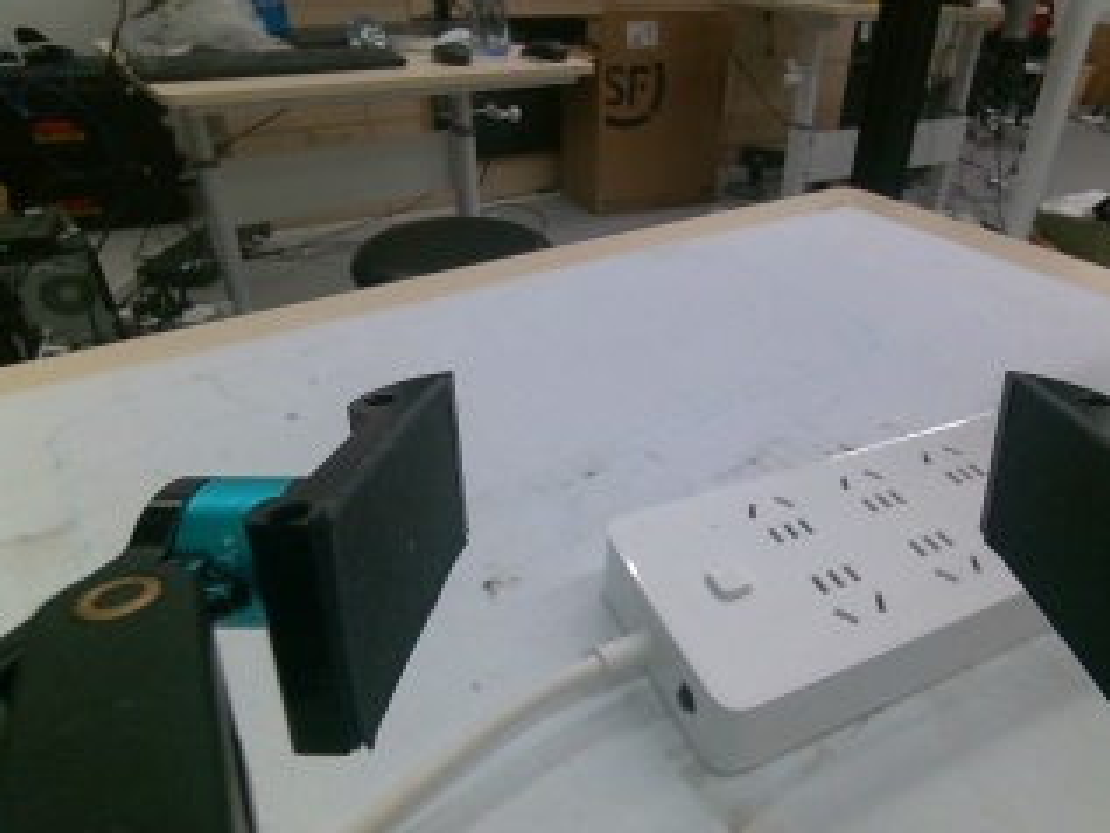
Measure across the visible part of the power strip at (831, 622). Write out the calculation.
True span ~ 9.1 cm
Edge pixels: (790, 473), (858, 716)
Apparent span = sqrt((858 - 790)**2 + (716 - 473)**2) = 252 px
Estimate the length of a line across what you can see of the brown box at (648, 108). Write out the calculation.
True span ~ 57.8 cm
Edge pixels: (564, 103), (721, 114)
Apparent span = sqrt((721 - 564)**2 + (114 - 103)**2) = 157 px
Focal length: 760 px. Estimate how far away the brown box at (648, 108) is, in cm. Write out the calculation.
Depth = focal length * true span / apparent span = 760 * 57.8 / 157 = 279.8 cm
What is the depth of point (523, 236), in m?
1.242
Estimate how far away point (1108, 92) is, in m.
3.974
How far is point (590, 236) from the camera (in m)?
2.488
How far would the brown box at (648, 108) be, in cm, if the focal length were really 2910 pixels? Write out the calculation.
Depth = focal length * true span / apparent span = 2910 * 57.8 / 157 = 1071.3 cm
